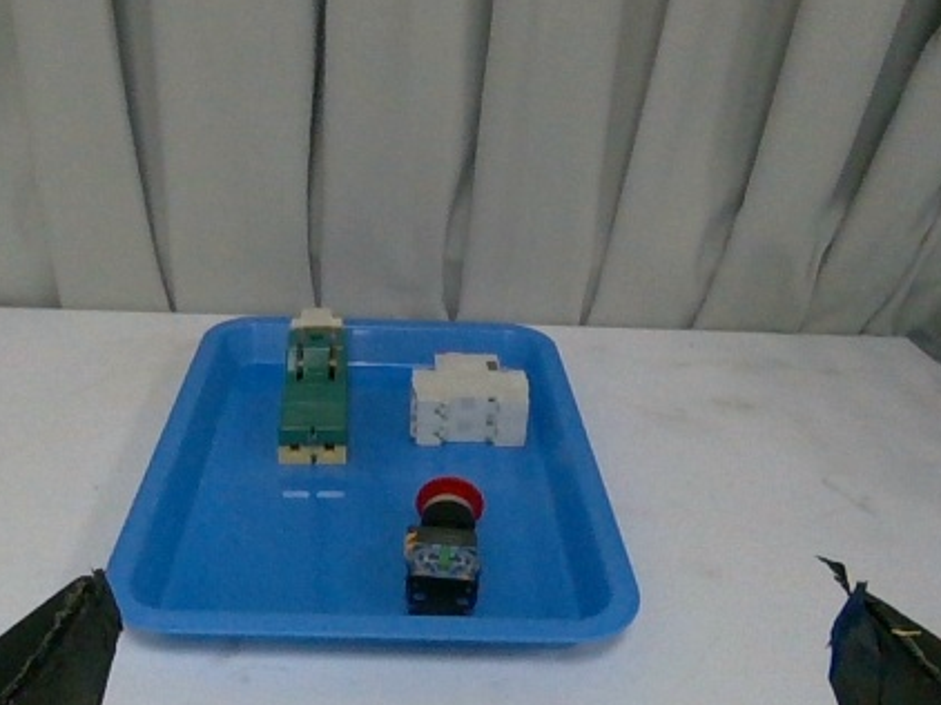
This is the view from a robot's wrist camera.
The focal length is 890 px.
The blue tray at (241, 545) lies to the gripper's left.
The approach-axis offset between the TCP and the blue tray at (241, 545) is 31.8 cm.
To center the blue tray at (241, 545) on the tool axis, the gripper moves 8.8 cm left and 25.6 cm down.
